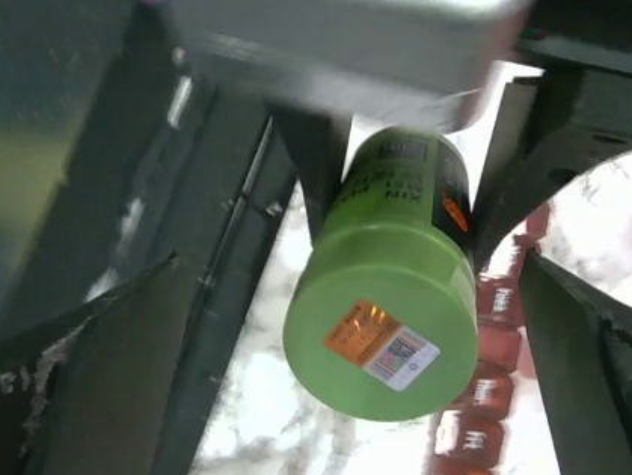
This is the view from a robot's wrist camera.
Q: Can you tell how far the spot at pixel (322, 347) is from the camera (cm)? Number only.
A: 15.3
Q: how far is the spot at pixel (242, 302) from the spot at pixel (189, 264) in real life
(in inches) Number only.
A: 1.8
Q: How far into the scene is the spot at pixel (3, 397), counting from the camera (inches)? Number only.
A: 3.3
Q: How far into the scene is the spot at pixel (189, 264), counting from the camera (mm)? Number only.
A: 418
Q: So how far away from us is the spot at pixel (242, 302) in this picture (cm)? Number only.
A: 41.5
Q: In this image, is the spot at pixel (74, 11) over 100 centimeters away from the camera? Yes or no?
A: No
